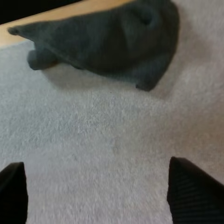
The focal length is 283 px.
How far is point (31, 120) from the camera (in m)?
0.487
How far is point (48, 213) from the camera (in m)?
0.412
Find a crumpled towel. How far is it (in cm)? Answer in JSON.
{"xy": [110, 39], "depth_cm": 44.3}
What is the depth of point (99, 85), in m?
0.481
